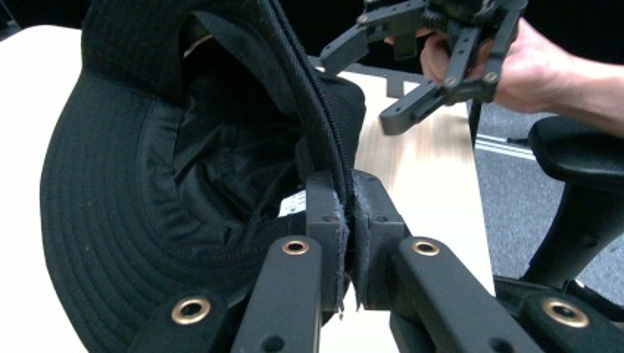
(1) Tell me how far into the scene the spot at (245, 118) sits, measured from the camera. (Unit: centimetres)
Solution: 30 centimetres
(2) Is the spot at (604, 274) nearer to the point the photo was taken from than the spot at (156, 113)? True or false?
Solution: False
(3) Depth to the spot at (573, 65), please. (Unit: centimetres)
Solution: 25 centimetres
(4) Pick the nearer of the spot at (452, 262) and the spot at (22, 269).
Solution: The spot at (452, 262)
